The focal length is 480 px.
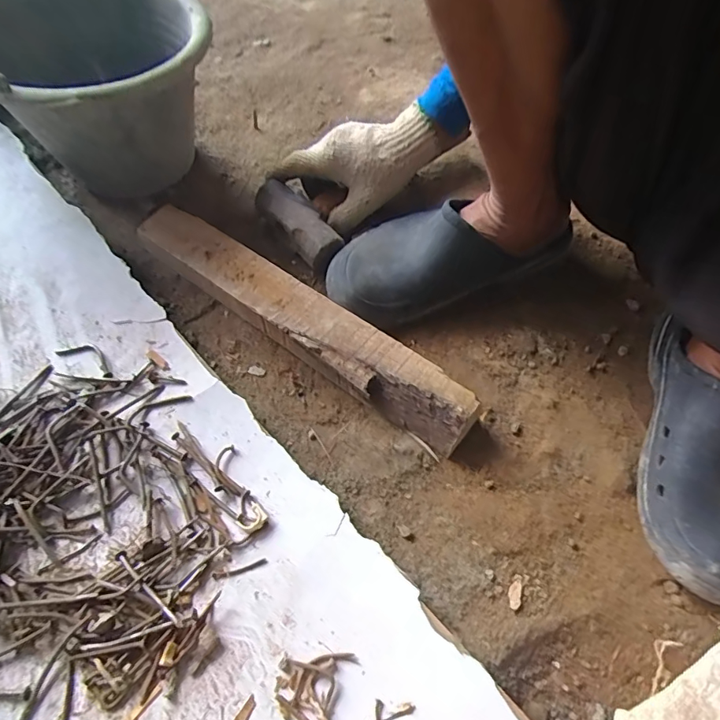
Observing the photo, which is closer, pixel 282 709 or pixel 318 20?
pixel 282 709

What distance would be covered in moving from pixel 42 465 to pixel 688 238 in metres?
0.509

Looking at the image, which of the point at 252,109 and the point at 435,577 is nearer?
the point at 435,577

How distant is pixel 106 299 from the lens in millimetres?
467

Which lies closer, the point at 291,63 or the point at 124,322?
the point at 124,322

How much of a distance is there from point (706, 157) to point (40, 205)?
2.022 ft

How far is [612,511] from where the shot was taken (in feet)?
1.282

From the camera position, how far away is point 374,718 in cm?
29.1

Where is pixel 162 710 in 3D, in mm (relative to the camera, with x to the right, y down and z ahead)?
(-120, 214, 293)

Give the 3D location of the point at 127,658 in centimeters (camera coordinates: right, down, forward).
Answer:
(-14.7, 18.9, 30.4)

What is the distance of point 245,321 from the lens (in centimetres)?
48.5

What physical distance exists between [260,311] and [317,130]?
0.372m

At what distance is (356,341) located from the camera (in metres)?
0.430

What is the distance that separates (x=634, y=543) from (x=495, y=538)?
0.372 feet

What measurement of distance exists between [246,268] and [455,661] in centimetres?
37.8

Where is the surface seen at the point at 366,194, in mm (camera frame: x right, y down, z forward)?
(7, -177, 513)

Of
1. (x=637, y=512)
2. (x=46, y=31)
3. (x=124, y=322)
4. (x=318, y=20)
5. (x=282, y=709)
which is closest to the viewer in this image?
(x=282, y=709)

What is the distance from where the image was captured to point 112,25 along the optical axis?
61.8 centimetres

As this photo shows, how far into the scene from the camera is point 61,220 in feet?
1.686

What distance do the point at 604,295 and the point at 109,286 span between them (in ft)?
1.699

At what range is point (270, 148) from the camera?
2.155ft

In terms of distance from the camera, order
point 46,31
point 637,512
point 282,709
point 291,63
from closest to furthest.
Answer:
1. point 282,709
2. point 637,512
3. point 46,31
4. point 291,63

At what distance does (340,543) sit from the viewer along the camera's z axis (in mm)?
349
